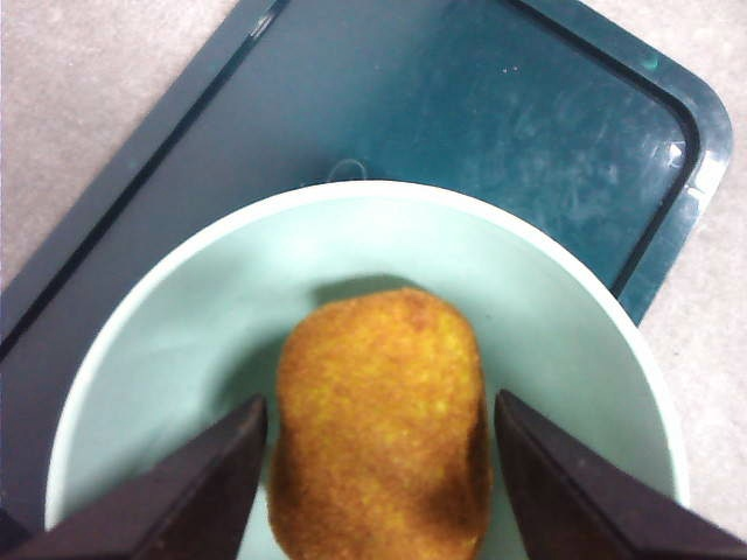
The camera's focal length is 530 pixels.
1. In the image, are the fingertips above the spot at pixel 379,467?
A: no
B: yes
B
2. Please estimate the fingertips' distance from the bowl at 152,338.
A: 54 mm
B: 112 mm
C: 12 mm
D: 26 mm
A
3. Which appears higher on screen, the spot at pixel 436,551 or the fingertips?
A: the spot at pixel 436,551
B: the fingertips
B
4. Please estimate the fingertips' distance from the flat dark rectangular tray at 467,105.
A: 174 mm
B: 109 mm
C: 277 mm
B
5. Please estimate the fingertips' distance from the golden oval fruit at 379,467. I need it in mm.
14 mm
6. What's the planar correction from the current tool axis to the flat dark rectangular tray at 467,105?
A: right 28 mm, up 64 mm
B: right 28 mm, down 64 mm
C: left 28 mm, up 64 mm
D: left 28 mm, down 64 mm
A
